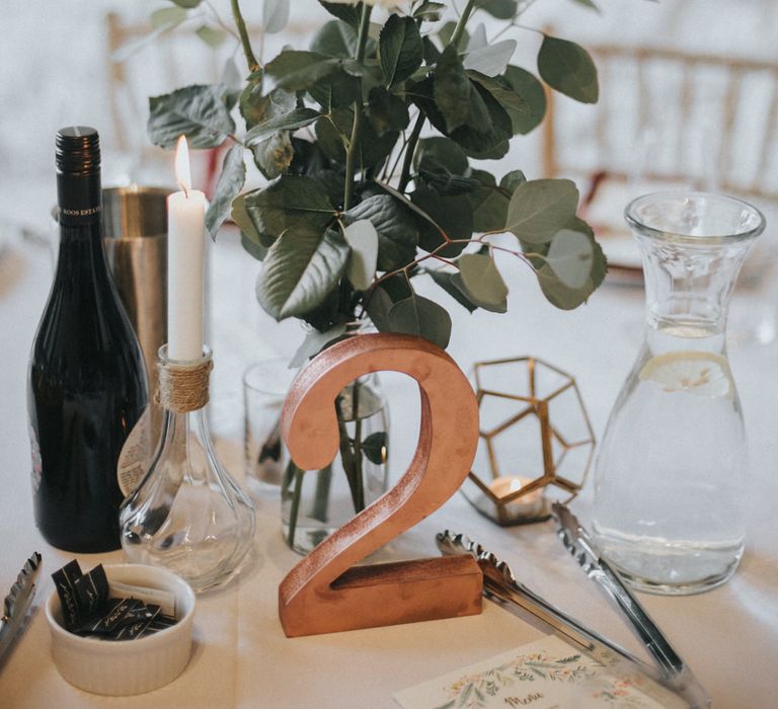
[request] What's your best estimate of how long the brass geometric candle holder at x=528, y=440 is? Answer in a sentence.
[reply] I'd guess 12.0 cm.
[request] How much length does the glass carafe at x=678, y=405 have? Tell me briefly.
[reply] Best guess, 26.2 cm.
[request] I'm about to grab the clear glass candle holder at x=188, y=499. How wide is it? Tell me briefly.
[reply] Probably around 8.1 cm.
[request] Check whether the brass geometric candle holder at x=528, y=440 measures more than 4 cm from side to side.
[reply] yes
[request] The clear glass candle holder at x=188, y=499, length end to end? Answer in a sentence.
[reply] That's around 16.0 cm.
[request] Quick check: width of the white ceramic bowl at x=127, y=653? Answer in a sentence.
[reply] It measures about 8.6 cm.
